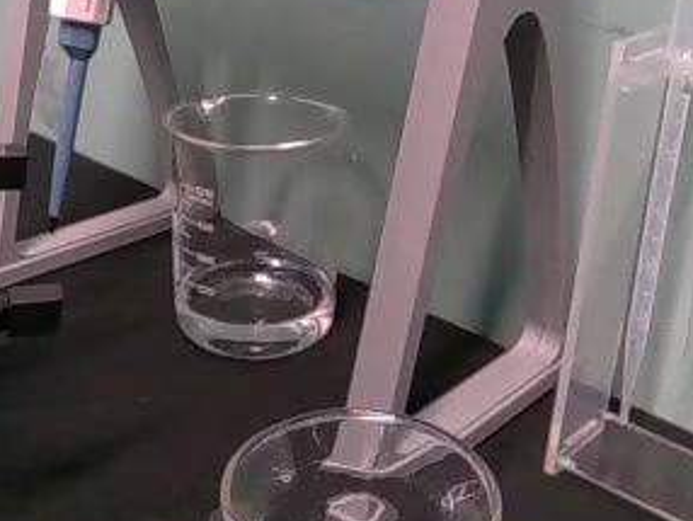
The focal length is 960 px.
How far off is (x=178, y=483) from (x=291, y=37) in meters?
0.283

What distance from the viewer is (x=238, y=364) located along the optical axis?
0.487 m

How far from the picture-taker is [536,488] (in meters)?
0.409

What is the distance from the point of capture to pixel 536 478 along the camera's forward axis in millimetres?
416

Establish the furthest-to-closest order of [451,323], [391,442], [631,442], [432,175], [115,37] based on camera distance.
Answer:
[115,37]
[451,323]
[631,442]
[432,175]
[391,442]

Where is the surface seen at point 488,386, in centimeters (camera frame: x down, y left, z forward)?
(5.9, -6.6, 45.4)

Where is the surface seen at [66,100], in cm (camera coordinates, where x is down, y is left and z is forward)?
(-8.1, 14.2, 47.5)

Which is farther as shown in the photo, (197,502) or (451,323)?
(451,323)

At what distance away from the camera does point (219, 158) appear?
44.2 cm

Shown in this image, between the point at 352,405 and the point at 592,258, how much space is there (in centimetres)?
11.1

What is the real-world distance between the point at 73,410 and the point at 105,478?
0.054m

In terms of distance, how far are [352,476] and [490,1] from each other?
21.8cm

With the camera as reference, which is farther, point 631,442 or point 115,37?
point 115,37

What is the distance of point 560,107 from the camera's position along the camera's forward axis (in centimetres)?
39.9

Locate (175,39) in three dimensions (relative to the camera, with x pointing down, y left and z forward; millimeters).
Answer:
(-150, 116, 640)

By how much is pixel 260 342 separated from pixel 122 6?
0.226m

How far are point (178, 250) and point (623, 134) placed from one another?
23.0 cm

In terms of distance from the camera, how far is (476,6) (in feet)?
1.088

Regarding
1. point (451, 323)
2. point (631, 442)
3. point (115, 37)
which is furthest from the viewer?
point (115, 37)

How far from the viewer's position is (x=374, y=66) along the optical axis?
52.9 cm

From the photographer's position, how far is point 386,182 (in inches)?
21.62

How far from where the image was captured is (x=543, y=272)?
0.457m

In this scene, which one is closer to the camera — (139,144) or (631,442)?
(631,442)
